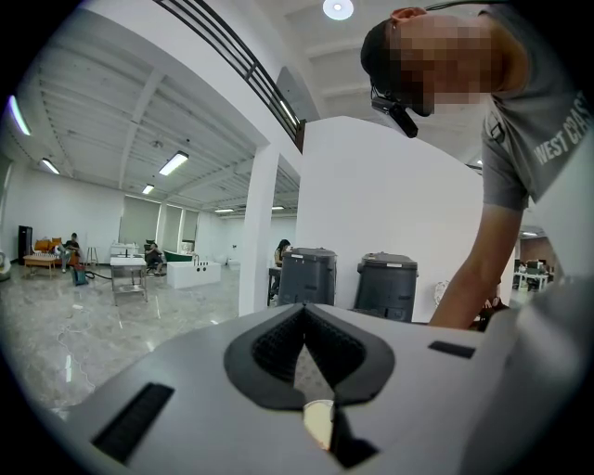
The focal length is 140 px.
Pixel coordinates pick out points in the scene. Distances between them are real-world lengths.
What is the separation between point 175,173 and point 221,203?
2501mm

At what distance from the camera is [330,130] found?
90.87 inches

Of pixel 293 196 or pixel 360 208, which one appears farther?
pixel 293 196

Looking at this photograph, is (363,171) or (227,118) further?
(363,171)

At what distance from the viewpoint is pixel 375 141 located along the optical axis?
6.490 feet

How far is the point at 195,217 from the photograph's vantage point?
573.5 cm

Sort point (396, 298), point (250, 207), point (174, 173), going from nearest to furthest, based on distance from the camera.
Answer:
point (396, 298) → point (250, 207) → point (174, 173)

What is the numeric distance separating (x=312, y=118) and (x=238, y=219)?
4.85 metres

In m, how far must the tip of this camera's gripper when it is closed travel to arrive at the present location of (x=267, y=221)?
1.60

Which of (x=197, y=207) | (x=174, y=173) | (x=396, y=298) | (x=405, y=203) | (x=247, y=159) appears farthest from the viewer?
(x=197, y=207)

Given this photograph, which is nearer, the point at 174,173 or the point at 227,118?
the point at 227,118

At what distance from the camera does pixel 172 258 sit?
4.20 metres

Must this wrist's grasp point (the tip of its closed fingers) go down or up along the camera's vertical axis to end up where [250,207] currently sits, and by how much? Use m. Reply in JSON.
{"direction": "up", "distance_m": 0.404}

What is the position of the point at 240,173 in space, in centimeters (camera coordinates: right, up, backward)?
(-110.0, 123.2, -245.7)

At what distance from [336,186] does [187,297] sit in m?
3.83

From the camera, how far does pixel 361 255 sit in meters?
1.99

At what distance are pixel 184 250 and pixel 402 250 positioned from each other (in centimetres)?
749.0

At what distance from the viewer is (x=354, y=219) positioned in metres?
2.07

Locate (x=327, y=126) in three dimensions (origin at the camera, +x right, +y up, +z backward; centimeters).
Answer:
(57.4, 219.7, -234.4)

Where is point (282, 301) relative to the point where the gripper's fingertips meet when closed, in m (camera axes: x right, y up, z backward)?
(-0.181, -0.658, -1.366)

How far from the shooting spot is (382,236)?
1.89 meters

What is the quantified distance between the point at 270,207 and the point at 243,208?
13.608ft

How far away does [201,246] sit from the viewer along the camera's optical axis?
18.867 feet

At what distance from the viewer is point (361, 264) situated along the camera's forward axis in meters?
1.33

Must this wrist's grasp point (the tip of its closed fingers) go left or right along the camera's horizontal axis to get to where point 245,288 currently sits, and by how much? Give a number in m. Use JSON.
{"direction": "left", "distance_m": 0.610}

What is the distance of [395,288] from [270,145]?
210.1cm

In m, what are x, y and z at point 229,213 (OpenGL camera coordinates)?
(-3.078, 1.046, -5.924)
